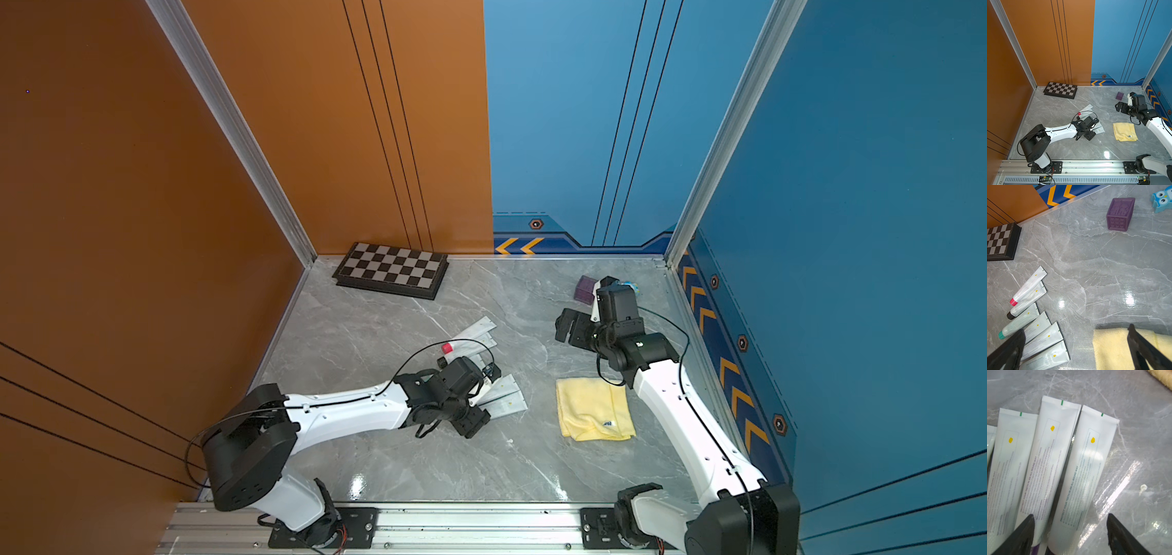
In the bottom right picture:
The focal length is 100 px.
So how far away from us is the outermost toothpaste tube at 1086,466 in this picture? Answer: Its depth is about 12.8 cm.
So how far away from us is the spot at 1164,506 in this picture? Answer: Its depth is about 13.8 cm.
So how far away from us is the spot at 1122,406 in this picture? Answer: Its depth is about 13.7 cm.
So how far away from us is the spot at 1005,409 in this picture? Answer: Its depth is about 12.4 cm.
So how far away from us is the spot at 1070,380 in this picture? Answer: Its depth is about 13.2 cm.
